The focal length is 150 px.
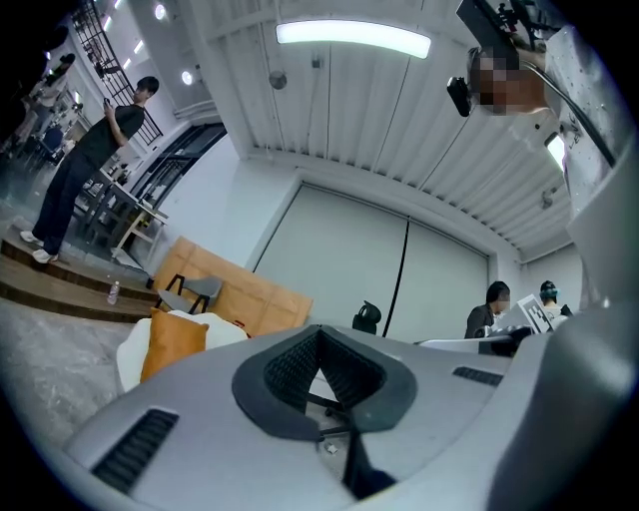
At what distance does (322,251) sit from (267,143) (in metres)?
2.03

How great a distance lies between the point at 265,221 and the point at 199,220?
1077 mm

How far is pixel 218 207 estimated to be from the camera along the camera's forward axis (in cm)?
191.8

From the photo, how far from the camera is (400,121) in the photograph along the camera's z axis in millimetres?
1194

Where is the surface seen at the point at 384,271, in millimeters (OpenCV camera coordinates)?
(815, 240, 1757)

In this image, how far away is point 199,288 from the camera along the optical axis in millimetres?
1331

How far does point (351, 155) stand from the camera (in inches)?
73.39

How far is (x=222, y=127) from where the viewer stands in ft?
11.51

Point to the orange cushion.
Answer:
(169, 343)

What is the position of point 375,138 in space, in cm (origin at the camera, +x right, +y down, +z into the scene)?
(69.4, -138.8, 150.4)

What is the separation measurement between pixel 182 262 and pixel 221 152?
7.904 feet

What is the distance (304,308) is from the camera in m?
1.40

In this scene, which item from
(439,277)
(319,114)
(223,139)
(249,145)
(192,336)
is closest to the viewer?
(192,336)

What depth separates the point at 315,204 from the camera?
7.007ft

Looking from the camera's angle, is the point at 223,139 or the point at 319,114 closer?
the point at 319,114

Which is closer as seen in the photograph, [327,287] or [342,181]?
[327,287]

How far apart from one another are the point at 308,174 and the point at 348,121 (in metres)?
0.93

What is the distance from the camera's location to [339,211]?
208.4 cm
